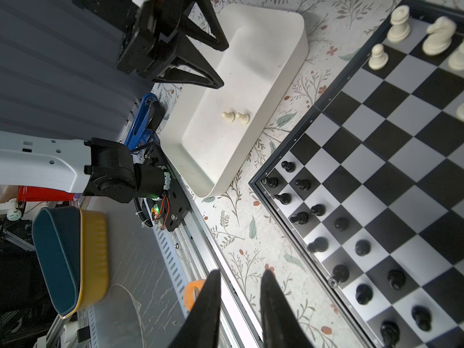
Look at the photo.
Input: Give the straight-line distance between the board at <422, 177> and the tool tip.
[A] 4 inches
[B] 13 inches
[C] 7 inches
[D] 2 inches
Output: C
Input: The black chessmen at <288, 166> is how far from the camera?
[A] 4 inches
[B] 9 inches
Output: B
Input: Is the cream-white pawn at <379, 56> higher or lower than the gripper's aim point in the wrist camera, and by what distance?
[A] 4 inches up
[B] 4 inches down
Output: A
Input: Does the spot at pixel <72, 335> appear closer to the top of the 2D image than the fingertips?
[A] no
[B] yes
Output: A
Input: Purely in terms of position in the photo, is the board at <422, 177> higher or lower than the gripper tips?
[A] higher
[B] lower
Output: A
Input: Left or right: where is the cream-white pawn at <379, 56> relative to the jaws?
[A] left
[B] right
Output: B
